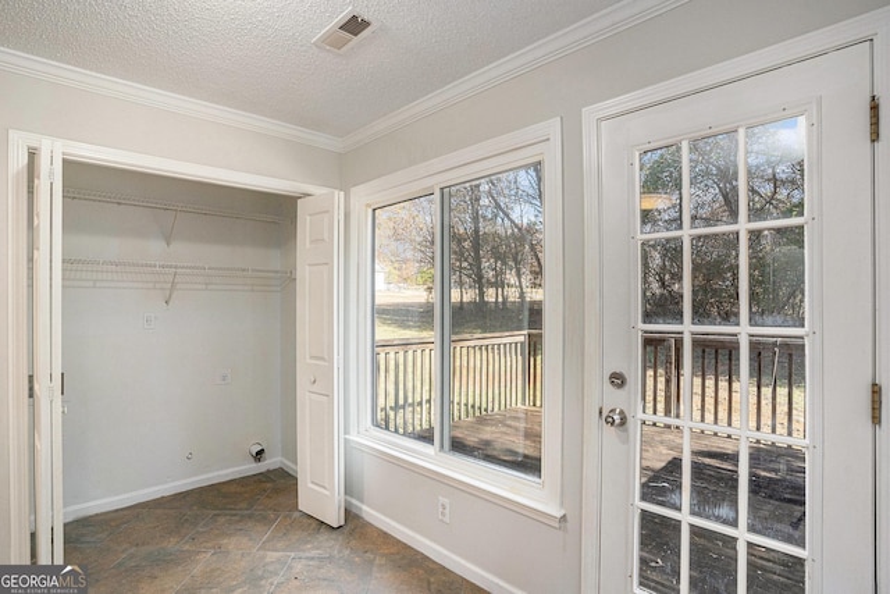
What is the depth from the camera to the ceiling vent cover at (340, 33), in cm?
190.2
